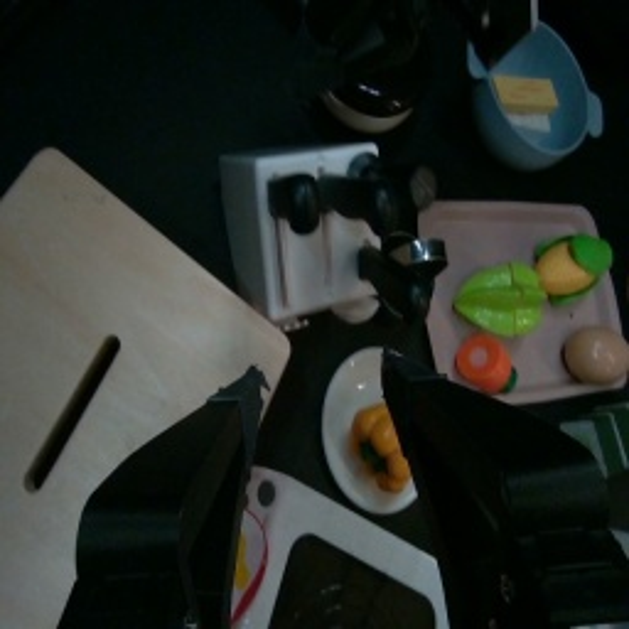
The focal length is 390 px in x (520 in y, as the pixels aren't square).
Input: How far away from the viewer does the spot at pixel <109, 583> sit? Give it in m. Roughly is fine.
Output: 0.07 metres.
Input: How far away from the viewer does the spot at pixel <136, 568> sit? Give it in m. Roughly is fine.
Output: 0.07 metres.
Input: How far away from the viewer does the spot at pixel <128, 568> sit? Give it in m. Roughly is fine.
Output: 0.07 metres.
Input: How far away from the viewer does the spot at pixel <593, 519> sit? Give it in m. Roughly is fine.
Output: 0.07 metres.
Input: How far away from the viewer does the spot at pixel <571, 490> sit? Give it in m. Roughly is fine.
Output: 0.07 metres.
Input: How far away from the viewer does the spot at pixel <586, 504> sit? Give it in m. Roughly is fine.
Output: 0.07 metres.
